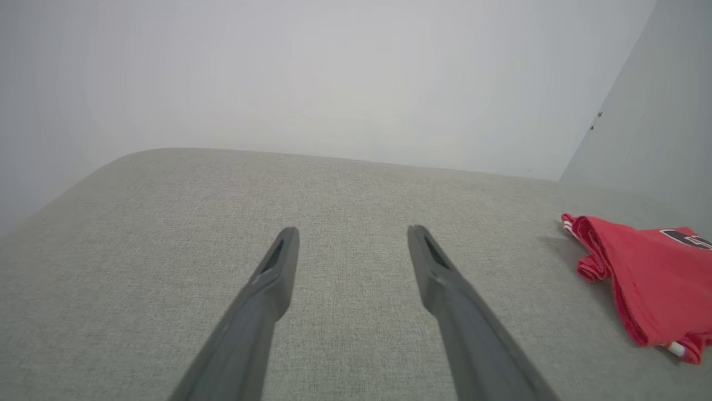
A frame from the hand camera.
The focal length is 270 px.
Estimate the depth separation of point [389, 119] relative to point [269, 290]. 59.0 centimetres
Looking at this photo, what's the depth of point [241, 153]? 46.7 centimetres
Point [506, 315] is how far from the camera? 23.7 centimetres
distance from camera to point [368, 368]? 19.2 centimetres
distance from point [368, 368] to point [389, 119]? 56.5 centimetres
What's the z-distance of point [470, 38] from the camera? 58.5 centimetres
